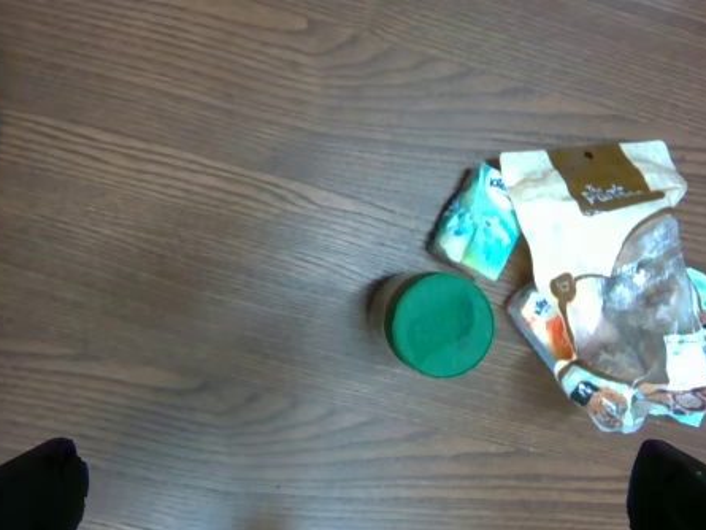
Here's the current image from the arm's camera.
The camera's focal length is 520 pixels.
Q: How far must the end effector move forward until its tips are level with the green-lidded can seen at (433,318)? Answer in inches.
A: About 8.0 in
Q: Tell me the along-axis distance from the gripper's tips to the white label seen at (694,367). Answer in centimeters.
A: About 22.6 cm
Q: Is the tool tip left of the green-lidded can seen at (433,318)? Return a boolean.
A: True
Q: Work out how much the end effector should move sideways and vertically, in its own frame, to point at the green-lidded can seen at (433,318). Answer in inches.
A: Right: 2.4 in, down: 3.3 in
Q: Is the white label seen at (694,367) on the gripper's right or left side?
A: Right
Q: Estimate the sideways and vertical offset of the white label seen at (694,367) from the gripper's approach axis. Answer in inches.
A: Right: 9.9 in, down: 5.3 in
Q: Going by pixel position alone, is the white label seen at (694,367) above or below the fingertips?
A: Above
